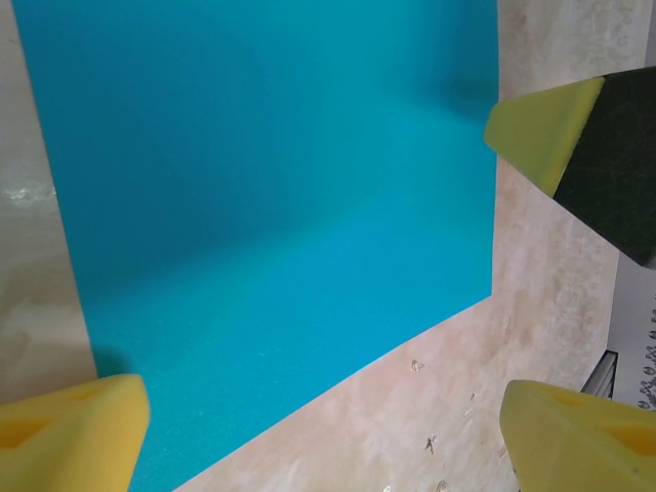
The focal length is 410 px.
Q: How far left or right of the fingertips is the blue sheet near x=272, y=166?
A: 0.6 inches left.
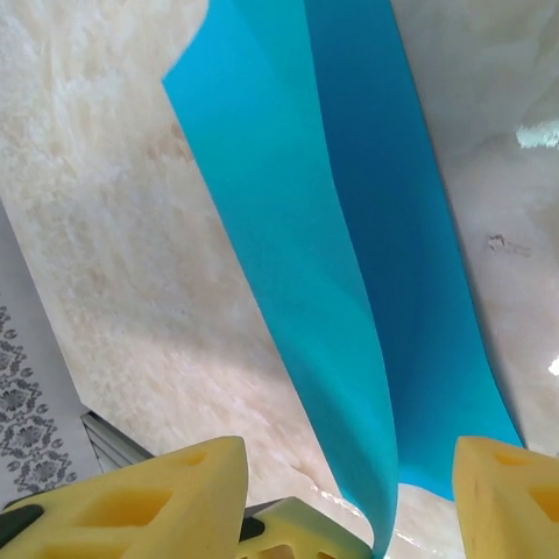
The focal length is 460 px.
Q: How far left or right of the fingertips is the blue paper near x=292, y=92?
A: 0.8 inches left.
